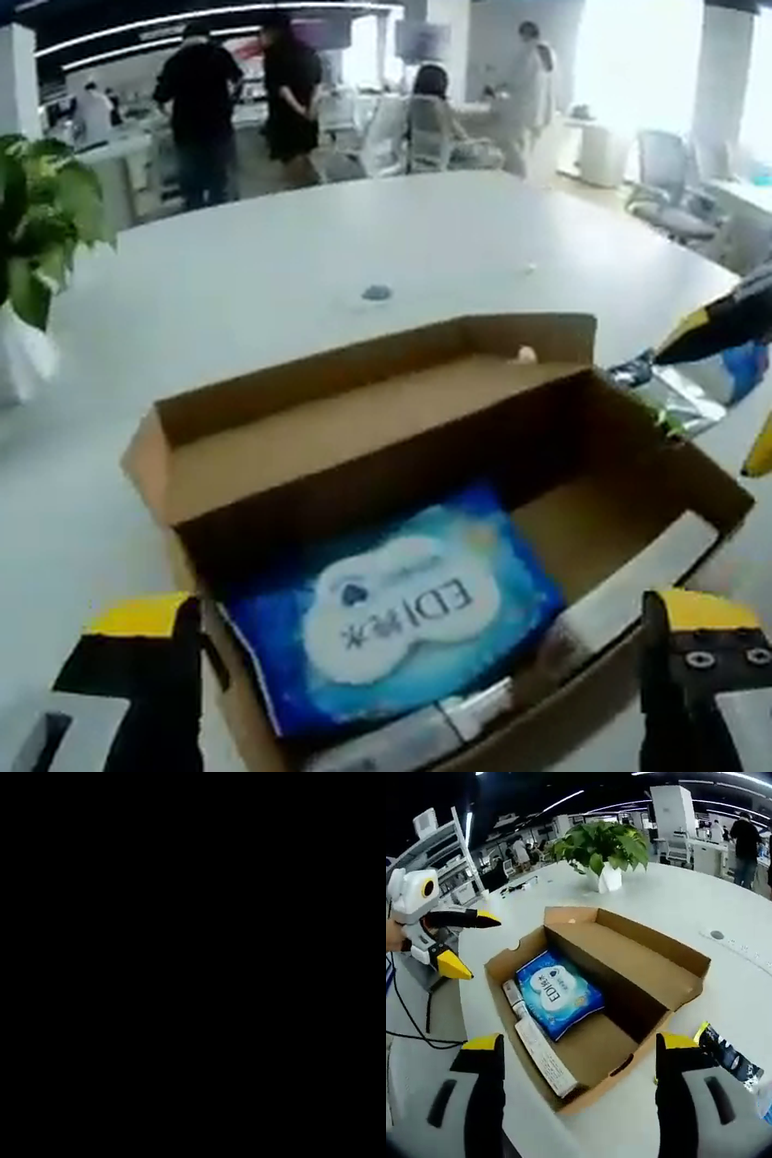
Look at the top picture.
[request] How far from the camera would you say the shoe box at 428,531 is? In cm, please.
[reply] 26.5
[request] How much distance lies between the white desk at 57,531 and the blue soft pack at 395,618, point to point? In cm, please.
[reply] 28.0
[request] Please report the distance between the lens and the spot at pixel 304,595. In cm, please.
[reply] 23.4
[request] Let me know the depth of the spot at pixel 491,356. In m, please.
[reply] 0.411
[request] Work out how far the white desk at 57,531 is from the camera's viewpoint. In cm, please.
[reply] 28.9
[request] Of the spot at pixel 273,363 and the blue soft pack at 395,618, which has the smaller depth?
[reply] blue soft pack at 395,618
